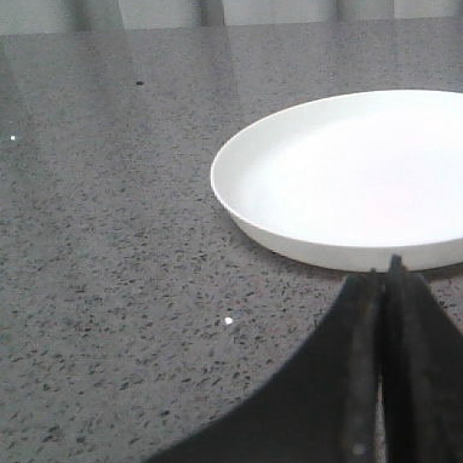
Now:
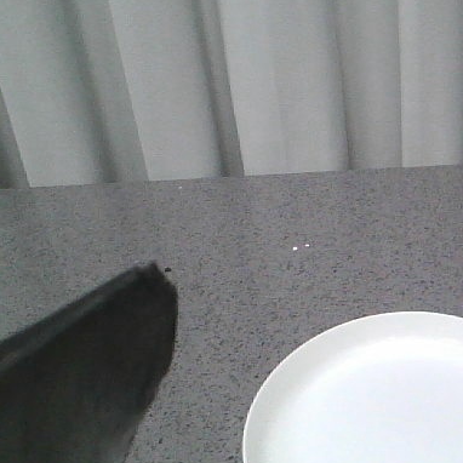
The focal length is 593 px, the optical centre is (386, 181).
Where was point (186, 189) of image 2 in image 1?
[163, 35]
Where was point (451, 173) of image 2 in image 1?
[446, 22]
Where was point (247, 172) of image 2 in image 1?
[229, 23]
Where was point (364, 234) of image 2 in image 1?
[351, 60]
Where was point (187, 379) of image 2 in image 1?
[155, 151]
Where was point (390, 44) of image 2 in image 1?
out of view
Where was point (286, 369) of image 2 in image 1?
[262, 129]
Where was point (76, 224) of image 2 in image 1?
[44, 57]
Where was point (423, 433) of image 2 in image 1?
[409, 179]
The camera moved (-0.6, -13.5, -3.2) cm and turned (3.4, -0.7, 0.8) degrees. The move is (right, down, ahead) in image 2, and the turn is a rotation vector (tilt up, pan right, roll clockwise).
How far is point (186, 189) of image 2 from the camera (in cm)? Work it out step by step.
In image 1: (163, 35)
Lens distortion: small
With the camera's turn undone = (163, 35) rotated by (-3.4, 0.7, -0.8) degrees = (172, 75)
Disparity in y = 75 - 189 = -114 px
Pixels from centre = 75 - 181 = -106 px
Depth = (focal length * move down - pixels from centre * move ahead) / disparity = (593 * (-13.5) - (-106) * (-3.2)) / (-114) = (-8005.5 - 339.2) / (-114) = -8344.7 / (-114) = 73.2 cm
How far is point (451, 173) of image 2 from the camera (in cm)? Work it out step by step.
In image 1: (446, 22)
Lens distortion: small
With the camera's turn undone = (446, 22) rotated by (-3.4, 0.7, -0.8) degrees = (450, 58)
Disparity in y = 58 - 173 = -115 px
Pixels from centre = 58 - 181 = -123 px
Depth = (focal length * move down - pixels from centre * move ahead) / disparity = (593 * (-13.5) - (-123) * (-3.2)) / (-115) = (-8005.5 - 393.6) / (-115) = -8399.1 / (-115) = 73.0 cm
